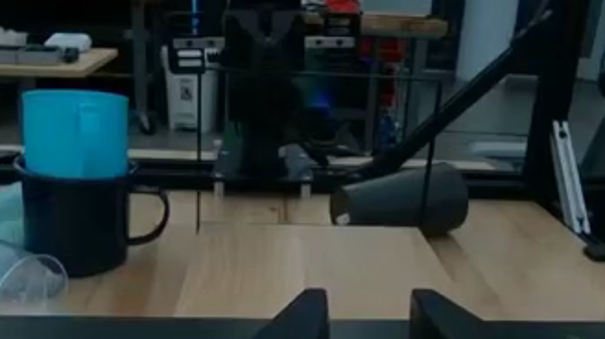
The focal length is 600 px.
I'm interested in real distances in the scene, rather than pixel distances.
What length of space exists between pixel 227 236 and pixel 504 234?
33.3 cm

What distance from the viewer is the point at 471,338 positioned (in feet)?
0.264

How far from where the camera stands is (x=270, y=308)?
393 mm

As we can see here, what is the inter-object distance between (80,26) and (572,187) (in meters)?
4.499

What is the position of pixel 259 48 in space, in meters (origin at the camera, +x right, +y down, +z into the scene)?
(-0.039, -0.109, 0.557)

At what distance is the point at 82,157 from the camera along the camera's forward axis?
48.8 cm

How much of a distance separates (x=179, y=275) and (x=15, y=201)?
205mm

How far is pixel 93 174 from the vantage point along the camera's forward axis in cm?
49.4

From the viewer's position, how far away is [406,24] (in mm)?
2416

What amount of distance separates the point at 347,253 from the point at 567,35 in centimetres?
44.1

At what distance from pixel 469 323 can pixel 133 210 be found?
63.1 centimetres

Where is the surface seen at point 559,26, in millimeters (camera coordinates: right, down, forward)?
(314, -173, 730)

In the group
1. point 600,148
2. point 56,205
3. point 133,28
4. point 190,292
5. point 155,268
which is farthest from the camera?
point 133,28

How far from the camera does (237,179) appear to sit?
0.753 meters

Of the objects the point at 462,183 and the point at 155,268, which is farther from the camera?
the point at 462,183

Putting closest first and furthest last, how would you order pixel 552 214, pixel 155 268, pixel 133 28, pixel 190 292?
pixel 190 292
pixel 155 268
pixel 552 214
pixel 133 28

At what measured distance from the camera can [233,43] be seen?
0.575 meters

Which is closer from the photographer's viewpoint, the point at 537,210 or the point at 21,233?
the point at 21,233

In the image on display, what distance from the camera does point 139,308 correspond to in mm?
473

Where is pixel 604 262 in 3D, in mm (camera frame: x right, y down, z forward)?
(315, 97, 603)

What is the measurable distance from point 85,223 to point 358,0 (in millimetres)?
2168

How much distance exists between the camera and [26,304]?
0.452m

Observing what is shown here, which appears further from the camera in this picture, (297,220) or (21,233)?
(297,220)
